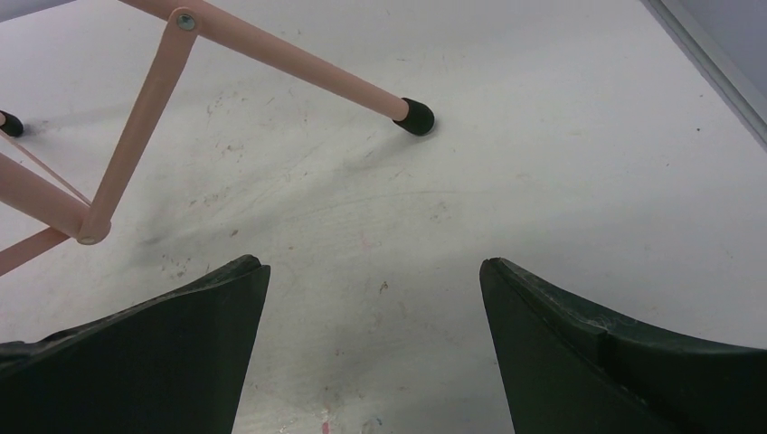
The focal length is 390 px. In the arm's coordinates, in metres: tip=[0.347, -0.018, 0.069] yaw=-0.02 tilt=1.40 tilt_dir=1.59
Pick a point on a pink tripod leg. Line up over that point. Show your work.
Pink tripod leg: at (288, 59)
Spot straight below the gripper: (398, 314)
Error right in the image ≈ -0.036 m
Error up in the image ≈ 0.096 m
Image right, in the arm's axes = (cos(yaw), sin(yaw)) = (cos(-0.02), sin(-0.02)) = (1.000, -0.020)
Image up, in the arm's axes = (-sin(yaw), cos(yaw)) = (0.020, 1.000)
Move = error right × image right + error up × image up = -0.036 × (1.000, -0.020) + 0.096 × (0.020, 1.000) = (-0.034, 0.097) m
New position = tip + move = (0.347, -0.018) + (-0.034, 0.097) = (0.313, 0.079) m
Distance to move = √((-0.034)² + 0.097²) = 0.103 m
Already lined up (within 0.02 m)? 0.103 ≥ 0.02, so no
